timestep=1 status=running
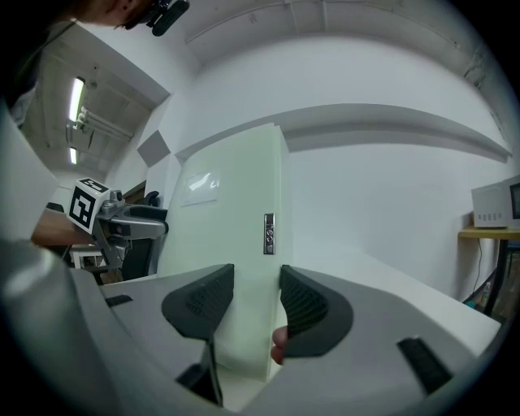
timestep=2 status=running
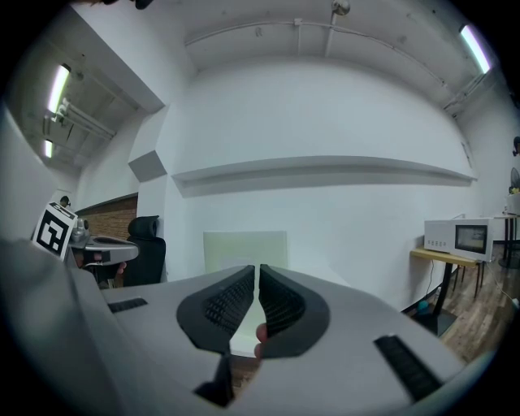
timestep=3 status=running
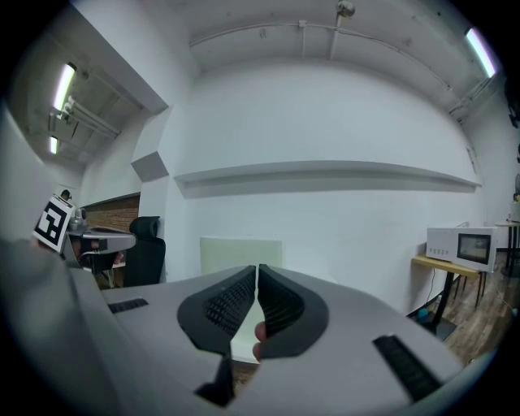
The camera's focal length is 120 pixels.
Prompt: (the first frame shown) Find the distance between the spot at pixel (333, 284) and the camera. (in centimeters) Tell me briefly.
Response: Approximately 6.1 cm.

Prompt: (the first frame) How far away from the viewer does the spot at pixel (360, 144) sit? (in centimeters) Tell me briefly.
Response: 54.5 cm or so.

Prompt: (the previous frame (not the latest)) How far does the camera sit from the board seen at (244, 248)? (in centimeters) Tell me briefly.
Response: That's 28.6 cm.

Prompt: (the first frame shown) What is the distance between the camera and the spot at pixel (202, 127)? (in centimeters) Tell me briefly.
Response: 71.3 cm.

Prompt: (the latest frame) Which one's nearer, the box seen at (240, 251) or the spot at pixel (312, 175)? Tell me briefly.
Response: The box seen at (240, 251).

